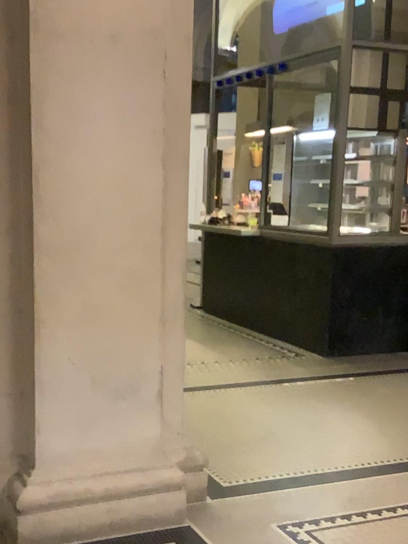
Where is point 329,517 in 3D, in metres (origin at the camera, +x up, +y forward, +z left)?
(-1.04, 3.21, -0.54)

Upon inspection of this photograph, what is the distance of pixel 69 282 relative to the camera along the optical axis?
2.90 m

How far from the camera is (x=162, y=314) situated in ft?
10.6

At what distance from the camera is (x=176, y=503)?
10.2 feet

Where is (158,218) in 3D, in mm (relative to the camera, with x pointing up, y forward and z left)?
(219, 3123, 186)

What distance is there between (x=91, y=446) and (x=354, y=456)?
1595mm

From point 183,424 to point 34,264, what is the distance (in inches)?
49.1

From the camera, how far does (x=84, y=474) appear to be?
297 cm

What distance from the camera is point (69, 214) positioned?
2868mm

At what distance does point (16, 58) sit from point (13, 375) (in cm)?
122

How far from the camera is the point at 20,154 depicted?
2851 mm

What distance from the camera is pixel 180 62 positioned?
3130 mm

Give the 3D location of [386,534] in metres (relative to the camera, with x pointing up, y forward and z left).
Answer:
(-1.06, 3.05, -0.74)

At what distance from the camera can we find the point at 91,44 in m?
2.83

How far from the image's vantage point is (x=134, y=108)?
2951mm

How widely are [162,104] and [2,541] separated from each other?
184 centimetres
